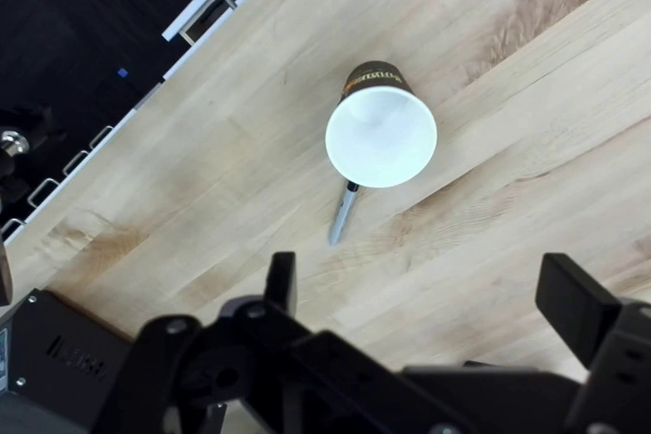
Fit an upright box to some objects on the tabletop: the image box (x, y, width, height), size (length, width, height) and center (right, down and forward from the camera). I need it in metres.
- paper cup: [325, 61, 112, 127], [0.087, 0.086, 0.105], [0.047, -0.093, 0.404] m

